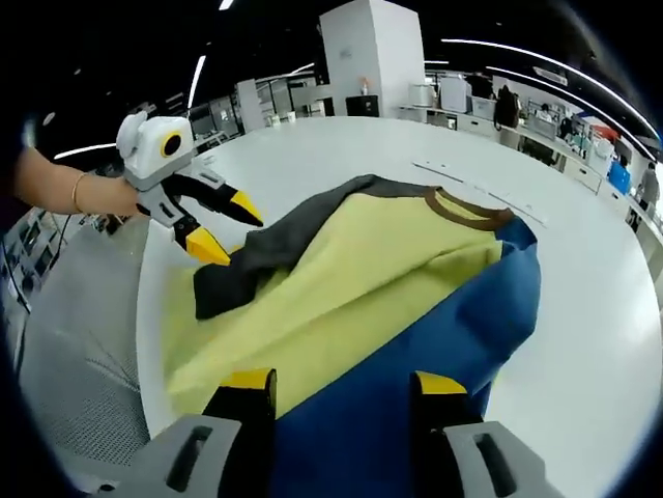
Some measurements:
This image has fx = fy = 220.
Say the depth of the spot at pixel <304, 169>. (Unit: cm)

approximately 45 cm

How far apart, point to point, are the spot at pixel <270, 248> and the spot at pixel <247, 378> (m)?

approximately 0.17 m

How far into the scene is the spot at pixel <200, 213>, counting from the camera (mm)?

approximately 387 mm

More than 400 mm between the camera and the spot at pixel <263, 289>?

no

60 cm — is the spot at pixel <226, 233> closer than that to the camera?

yes

